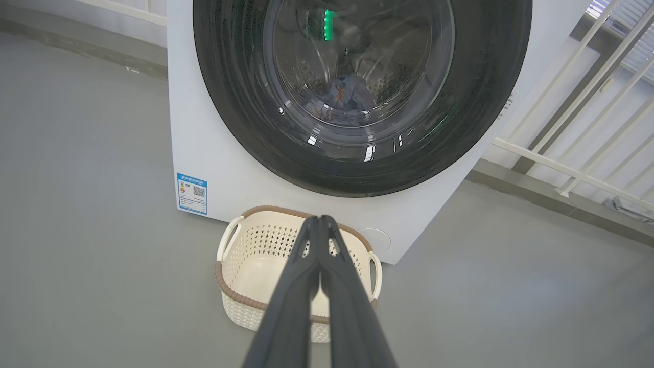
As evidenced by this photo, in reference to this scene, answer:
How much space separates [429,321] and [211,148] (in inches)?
23.94

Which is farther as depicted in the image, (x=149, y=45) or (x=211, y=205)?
(x=149, y=45)

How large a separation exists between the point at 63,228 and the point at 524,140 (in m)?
1.841

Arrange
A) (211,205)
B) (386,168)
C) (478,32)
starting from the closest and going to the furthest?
(478,32) → (386,168) → (211,205)

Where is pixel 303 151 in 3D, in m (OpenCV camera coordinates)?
(-0.038, -0.048, 0.449)

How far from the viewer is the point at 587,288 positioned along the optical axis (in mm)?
855

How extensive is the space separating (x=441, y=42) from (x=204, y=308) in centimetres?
60.3

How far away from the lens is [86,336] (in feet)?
1.236

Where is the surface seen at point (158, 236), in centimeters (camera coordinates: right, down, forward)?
(-36.8, 13.0, 54.8)

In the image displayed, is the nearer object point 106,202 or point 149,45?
point 106,202

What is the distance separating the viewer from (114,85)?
0.924 m

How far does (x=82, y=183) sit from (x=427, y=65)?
0.793 m

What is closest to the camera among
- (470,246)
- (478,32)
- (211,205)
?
(478,32)

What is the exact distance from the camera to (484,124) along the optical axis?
1.257 feet

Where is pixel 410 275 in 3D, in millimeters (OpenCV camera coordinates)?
(225, 259, 658)

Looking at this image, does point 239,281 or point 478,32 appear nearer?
point 478,32

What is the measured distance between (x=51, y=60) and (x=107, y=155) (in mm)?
680

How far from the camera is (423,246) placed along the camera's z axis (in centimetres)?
76.7

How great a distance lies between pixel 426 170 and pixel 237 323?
16.41 inches

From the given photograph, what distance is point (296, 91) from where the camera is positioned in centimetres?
44.5

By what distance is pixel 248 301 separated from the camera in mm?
351

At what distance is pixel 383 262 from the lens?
2.177 ft

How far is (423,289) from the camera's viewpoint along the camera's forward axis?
2.086 feet
